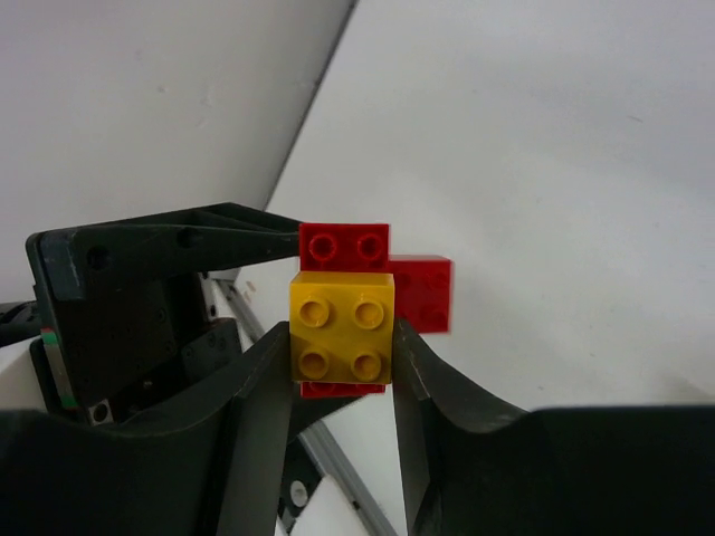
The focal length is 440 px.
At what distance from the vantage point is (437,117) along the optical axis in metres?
0.45

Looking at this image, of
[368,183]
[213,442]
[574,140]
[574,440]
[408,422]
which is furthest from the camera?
[368,183]

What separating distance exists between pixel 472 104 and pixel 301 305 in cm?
36.5

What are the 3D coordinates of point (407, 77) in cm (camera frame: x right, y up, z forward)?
(5.3, 21.6, 49.1)

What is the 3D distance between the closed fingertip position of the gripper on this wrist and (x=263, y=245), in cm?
5.5

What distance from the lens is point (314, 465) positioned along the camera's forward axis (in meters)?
0.52

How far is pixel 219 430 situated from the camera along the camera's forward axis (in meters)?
0.07

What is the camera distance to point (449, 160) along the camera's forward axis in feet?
1.44

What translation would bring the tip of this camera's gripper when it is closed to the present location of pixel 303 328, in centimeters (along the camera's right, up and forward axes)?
(-1.2, 0.2, -1.6)

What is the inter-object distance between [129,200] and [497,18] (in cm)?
52.7

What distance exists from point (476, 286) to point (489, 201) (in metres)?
0.08

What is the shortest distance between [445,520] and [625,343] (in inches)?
11.91

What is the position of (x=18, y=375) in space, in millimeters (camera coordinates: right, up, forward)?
(-110, -34, 140)

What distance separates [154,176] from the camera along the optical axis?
630mm

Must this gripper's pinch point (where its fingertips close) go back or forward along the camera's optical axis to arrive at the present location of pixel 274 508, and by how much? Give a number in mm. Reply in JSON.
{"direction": "back", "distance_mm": 43}

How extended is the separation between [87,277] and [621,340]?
329mm

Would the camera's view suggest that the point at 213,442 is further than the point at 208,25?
No

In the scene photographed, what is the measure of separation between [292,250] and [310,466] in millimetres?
421

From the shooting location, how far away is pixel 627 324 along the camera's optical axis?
1.023ft

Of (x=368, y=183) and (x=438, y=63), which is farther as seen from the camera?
(x=368, y=183)

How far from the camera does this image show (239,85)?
0.63 m

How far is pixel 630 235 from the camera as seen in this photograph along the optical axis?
31.7 cm

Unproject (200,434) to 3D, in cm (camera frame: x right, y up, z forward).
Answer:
(-2.2, -2.3, 6.1)

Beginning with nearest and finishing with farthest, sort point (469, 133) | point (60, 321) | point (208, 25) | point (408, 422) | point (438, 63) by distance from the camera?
point (408, 422)
point (60, 321)
point (469, 133)
point (438, 63)
point (208, 25)

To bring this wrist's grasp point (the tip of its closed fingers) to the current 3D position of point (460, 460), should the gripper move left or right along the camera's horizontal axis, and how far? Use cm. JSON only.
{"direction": "right", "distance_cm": 1.6}

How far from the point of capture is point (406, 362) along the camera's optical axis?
0.10 meters

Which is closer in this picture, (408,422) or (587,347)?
(408,422)
